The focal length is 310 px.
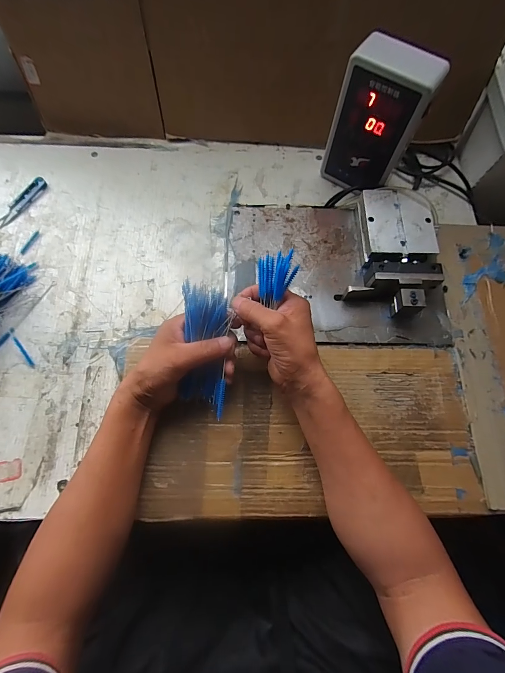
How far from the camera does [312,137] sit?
55.3 centimetres

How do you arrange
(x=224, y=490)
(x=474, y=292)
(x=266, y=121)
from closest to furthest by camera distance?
(x=224, y=490) < (x=474, y=292) < (x=266, y=121)

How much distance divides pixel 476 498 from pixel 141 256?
0.56 meters

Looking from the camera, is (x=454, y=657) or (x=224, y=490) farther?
(x=224, y=490)

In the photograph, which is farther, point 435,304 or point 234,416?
point 435,304

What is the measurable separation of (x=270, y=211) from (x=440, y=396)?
367mm

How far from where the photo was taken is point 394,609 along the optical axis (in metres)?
0.30

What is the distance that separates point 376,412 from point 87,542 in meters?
0.35

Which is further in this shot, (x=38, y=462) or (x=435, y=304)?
(x=435, y=304)

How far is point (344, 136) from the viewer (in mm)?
464

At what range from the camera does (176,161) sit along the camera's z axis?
55.3 centimetres

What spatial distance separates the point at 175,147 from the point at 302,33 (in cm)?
25.7

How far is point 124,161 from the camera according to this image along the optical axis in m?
0.55

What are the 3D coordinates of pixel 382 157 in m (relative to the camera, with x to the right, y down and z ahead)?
(0.187, -0.259, 0.453)

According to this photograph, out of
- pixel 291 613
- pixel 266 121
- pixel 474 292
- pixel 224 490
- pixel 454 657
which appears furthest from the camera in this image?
pixel 266 121

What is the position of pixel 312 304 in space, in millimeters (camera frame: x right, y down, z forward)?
(86, -46, 449)

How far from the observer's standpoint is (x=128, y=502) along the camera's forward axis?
0.35 metres

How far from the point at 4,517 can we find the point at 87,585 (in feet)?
0.48

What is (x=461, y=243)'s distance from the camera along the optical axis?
49.7 centimetres

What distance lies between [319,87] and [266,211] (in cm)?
21.3

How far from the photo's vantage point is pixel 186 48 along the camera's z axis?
1.576ft

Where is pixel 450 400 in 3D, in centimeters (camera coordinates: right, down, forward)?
(26.3, 8.6, 41.7)

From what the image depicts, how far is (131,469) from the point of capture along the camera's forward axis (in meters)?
0.35
